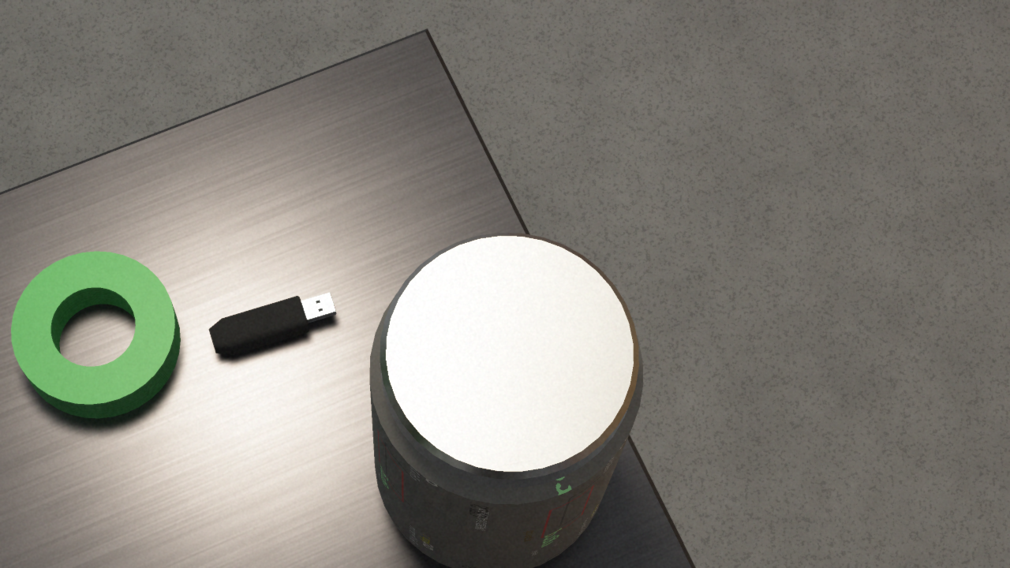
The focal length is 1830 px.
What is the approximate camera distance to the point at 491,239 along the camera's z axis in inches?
23.31

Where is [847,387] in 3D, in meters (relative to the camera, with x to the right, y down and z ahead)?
(0.288, 0.087, 1.542)

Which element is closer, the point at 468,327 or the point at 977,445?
the point at 468,327

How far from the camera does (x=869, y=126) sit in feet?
5.341

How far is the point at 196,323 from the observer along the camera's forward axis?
723 millimetres

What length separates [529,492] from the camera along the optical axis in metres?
0.581

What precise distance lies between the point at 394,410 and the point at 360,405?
0.143 meters

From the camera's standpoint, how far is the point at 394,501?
659 millimetres

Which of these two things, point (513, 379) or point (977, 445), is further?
point (977, 445)

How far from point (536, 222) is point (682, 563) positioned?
895 mm

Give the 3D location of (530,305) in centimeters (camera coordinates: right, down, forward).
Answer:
(0.8, 0.7, 58.5)

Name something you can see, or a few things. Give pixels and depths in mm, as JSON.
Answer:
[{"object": "jar", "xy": [501, 400], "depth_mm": 573}]

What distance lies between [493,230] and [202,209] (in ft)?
0.386

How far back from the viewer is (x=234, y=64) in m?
1.617

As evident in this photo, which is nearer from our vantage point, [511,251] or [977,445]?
[511,251]

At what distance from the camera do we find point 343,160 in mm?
751

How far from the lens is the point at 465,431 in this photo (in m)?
0.569

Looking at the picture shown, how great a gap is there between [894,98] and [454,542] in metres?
1.088
